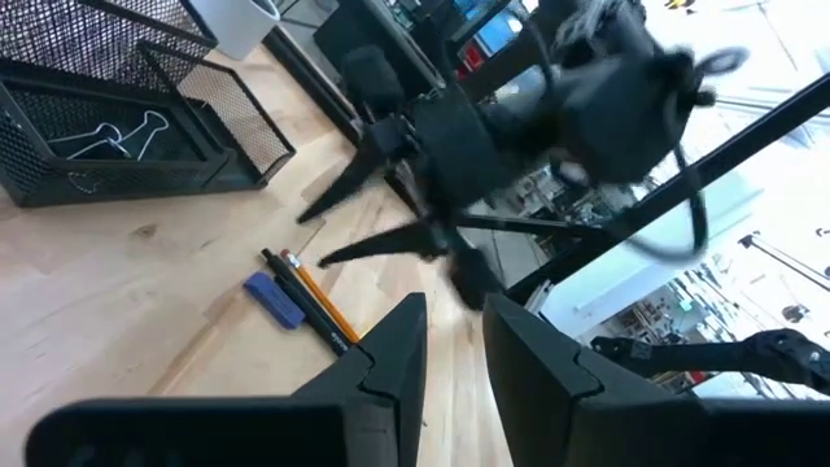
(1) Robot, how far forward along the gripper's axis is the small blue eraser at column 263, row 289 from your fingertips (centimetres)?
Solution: 18.6 cm
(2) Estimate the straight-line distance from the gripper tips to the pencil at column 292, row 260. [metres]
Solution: 0.287 m
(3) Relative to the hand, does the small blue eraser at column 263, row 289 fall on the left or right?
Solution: left
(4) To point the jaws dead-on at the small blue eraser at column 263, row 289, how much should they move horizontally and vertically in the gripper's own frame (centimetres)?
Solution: left: 12.7 cm, down: 8.9 cm
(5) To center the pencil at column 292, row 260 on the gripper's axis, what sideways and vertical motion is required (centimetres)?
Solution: left: 12.2 cm, down: 8.9 cm
